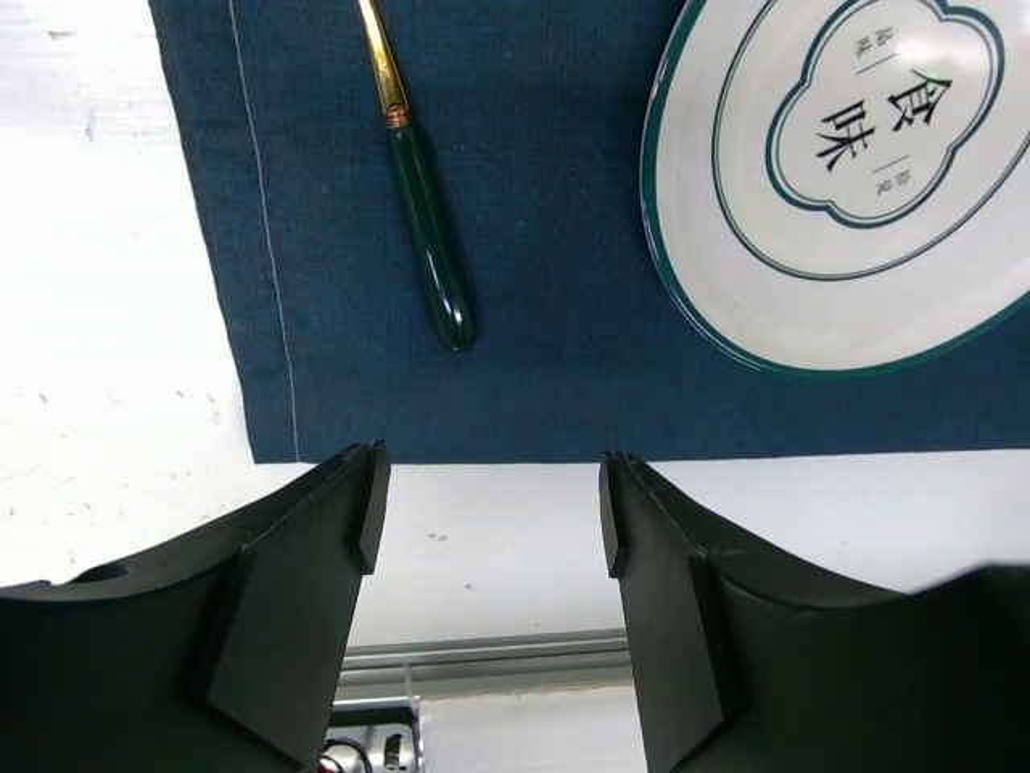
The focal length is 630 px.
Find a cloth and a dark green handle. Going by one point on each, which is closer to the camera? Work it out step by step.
Cloth: at (527, 89), depth ≈ 19.8 cm
Dark green handle: at (438, 256), depth ≈ 22.1 cm
Compare the depths: 19.8 < 22.1
Answer: cloth
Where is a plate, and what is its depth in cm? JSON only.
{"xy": [834, 173], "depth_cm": 22.0}
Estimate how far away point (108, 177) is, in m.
0.203
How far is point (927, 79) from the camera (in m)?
0.205
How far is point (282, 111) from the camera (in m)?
0.195
